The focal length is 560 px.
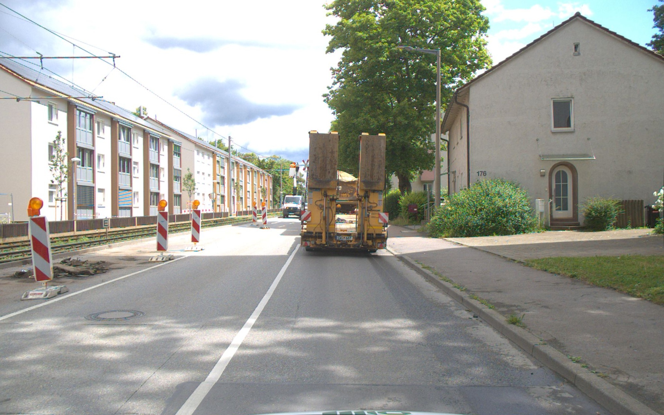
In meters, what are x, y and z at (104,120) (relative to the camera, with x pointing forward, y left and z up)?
(44.98, 18.78, 6.46)

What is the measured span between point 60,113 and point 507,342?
38877 mm

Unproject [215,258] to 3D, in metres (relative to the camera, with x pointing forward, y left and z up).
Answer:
(15.83, 3.45, -1.45)

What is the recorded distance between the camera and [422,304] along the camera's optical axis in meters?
8.73

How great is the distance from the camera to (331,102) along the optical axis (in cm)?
3717

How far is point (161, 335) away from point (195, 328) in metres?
0.54

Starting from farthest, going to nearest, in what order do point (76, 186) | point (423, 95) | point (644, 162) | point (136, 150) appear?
point (136, 150) → point (423, 95) → point (76, 186) → point (644, 162)

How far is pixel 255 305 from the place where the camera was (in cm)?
854

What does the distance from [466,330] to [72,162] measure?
126 feet

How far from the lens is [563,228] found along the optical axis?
75.6ft

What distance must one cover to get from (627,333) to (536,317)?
3.87 ft

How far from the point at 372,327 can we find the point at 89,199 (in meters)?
39.2

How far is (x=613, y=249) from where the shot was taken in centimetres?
1471

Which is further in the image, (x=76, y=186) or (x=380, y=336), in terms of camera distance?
(x=76, y=186)

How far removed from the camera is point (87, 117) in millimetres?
41241

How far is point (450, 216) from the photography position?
22.7 m

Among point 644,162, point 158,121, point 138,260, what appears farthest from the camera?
point 158,121

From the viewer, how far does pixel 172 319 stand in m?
7.48

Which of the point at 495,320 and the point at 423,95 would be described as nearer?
the point at 495,320

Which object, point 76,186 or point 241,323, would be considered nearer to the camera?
point 241,323

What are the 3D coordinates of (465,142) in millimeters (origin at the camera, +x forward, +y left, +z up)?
(27043, -6212, 2837)

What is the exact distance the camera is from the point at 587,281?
9781mm

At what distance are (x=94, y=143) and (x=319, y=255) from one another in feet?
104
